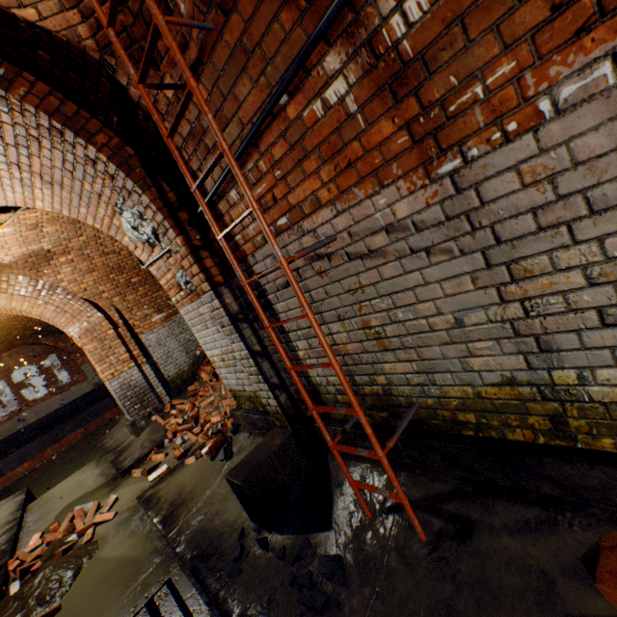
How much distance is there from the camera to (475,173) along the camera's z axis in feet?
4.22

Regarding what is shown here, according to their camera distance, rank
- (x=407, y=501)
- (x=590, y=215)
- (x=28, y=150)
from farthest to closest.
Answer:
(x=28, y=150) → (x=407, y=501) → (x=590, y=215)

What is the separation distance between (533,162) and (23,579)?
23.1ft

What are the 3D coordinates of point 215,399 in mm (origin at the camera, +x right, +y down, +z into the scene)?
(-2058, 2015, 6824)

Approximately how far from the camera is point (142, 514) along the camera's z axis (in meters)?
4.34

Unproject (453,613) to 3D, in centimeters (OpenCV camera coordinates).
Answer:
(74, 155, 157)

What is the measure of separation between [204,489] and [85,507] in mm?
3206

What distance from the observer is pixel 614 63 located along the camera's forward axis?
0.93 m

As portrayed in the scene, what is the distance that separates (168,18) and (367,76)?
985 millimetres

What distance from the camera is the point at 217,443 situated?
4047 mm

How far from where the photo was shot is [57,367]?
18125 mm

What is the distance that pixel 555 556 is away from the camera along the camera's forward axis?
1.45 meters

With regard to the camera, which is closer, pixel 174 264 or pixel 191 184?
pixel 191 184

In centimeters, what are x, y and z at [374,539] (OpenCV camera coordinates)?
(44, 155, 208)

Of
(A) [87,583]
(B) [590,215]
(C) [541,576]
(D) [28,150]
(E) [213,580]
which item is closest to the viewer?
(B) [590,215]

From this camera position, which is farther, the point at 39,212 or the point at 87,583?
the point at 39,212

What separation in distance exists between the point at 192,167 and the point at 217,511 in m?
3.42

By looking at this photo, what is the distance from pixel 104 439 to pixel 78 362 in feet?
41.2

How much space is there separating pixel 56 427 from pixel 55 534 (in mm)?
14539

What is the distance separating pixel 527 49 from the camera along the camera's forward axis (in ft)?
3.38

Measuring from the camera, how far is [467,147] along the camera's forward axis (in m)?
1.26

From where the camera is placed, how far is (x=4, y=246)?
549cm

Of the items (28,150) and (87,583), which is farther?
(87,583)
